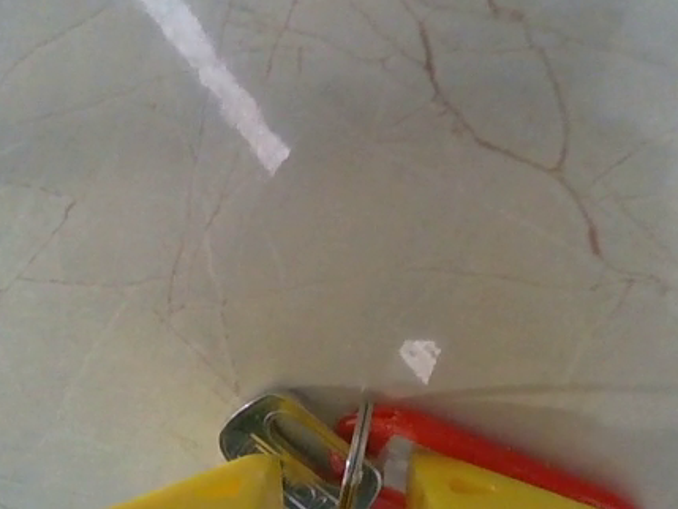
Guess how far the table at x=467, y=108 is from the lens. In metres, please. -> 0.069 meters.
Could you estimate how far point x=223, y=421 is from the camera? In metres, please. -> 0.098 meters.
So how far away from us is point x=223, y=168 in this picture? In metres, please. -> 0.078 meters.
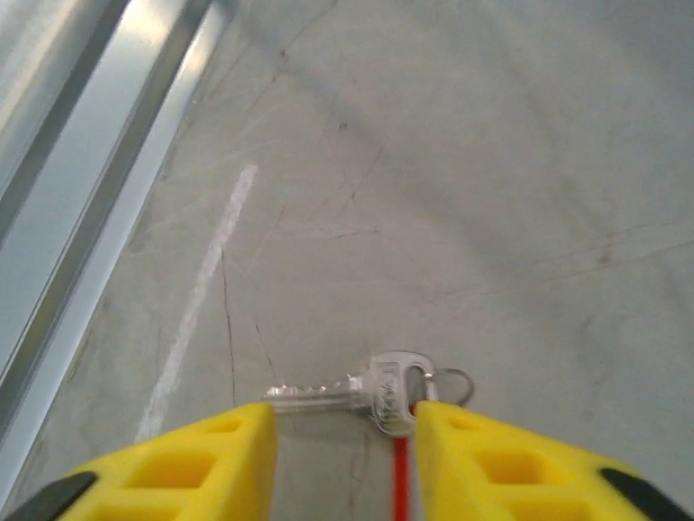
Guess how far the table at x=490, y=156 is from the lens. In metres, please. -> 0.154 meters.
Could you estimate how far the red-tagged key at x=377, y=390 is from the camera? In metres, please. -> 0.134 meters.
So how far away from us is point x=82, y=62 in this picture? In metres, please. -> 0.160 meters.
